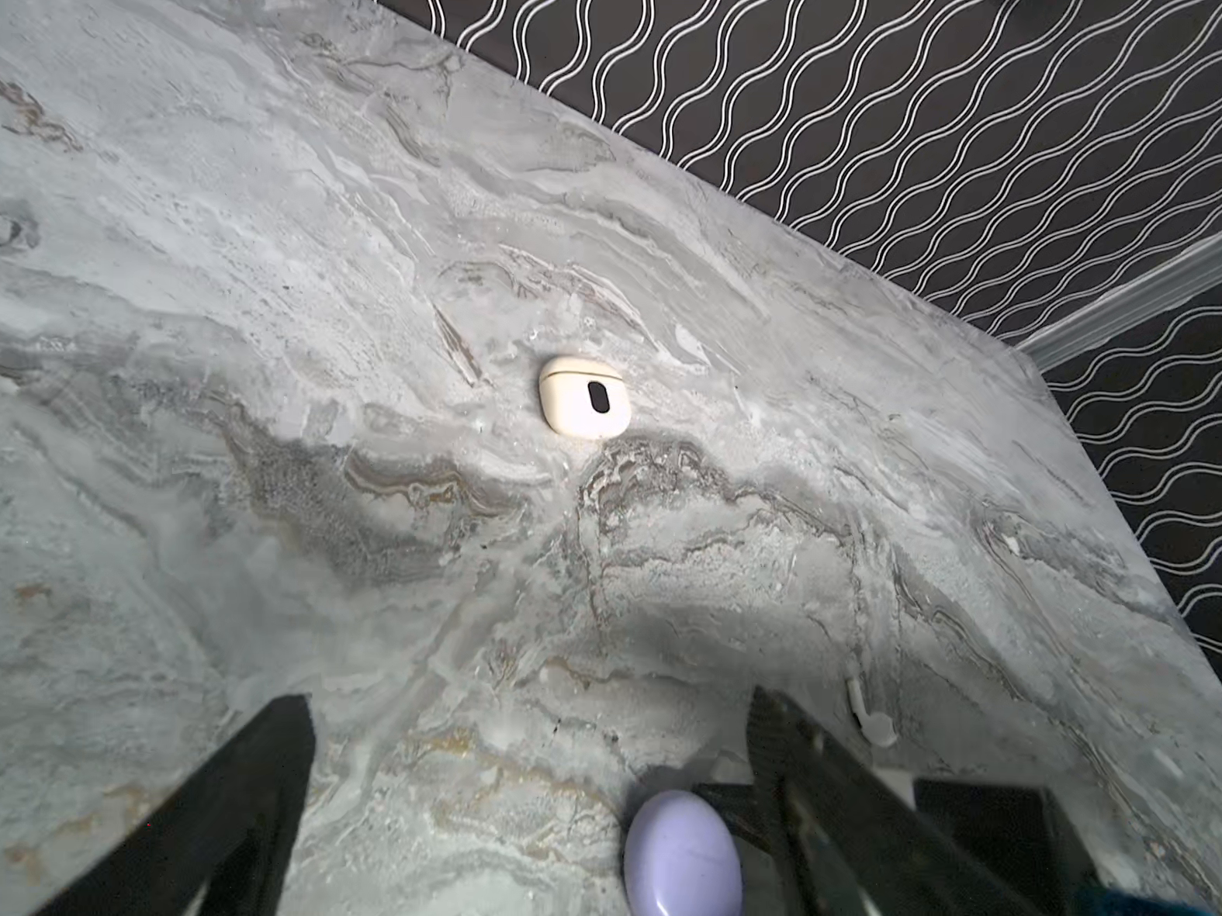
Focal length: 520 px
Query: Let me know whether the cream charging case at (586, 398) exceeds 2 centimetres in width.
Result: yes
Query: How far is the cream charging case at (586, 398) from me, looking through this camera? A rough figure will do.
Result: I'd say 28 centimetres.
